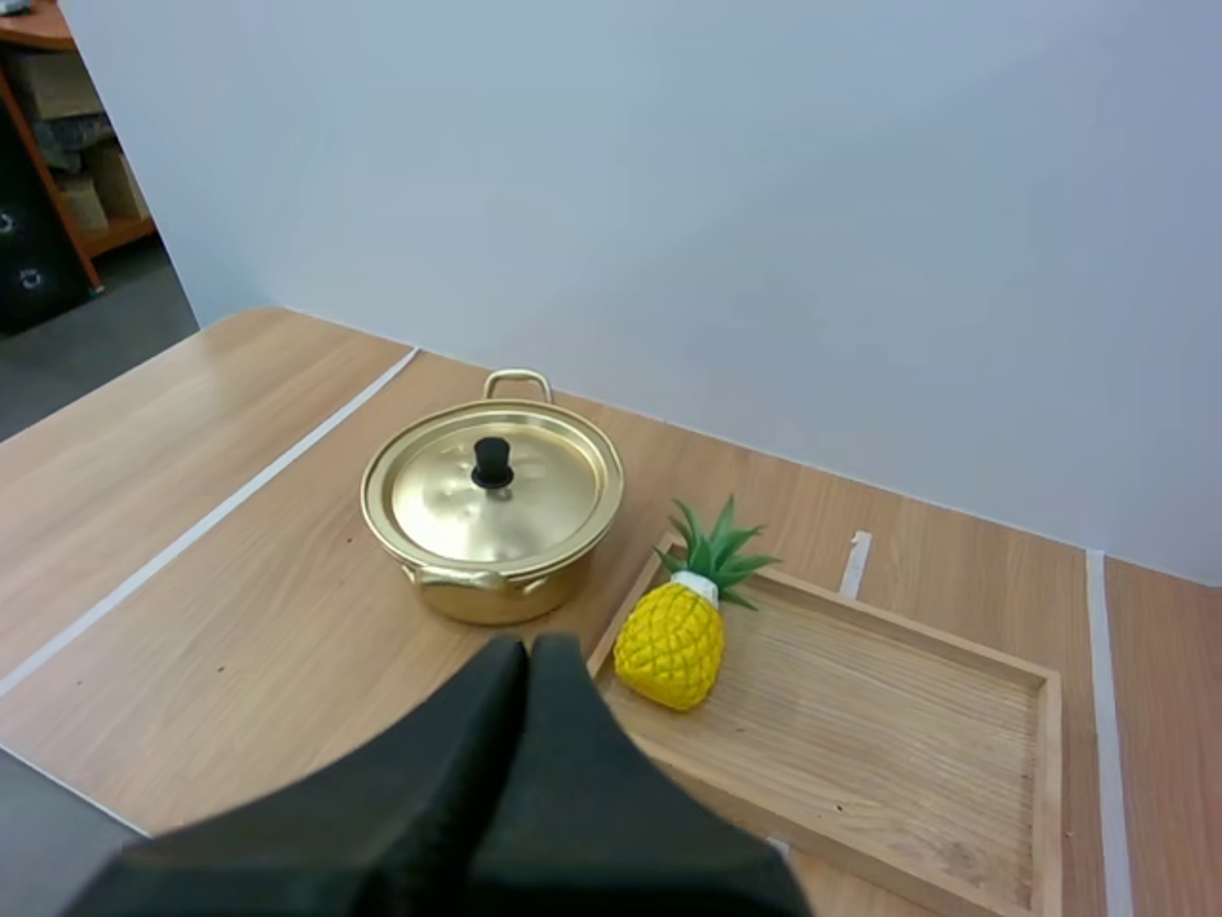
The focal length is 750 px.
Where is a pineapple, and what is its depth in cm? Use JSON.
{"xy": [673, 639], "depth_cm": 40.6}
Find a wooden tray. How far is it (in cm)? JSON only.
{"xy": [884, 744], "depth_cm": 42.3}
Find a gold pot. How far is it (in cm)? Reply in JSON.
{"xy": [493, 497], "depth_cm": 46.9}
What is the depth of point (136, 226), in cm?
230.7
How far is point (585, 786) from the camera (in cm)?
7.0
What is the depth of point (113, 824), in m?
0.390
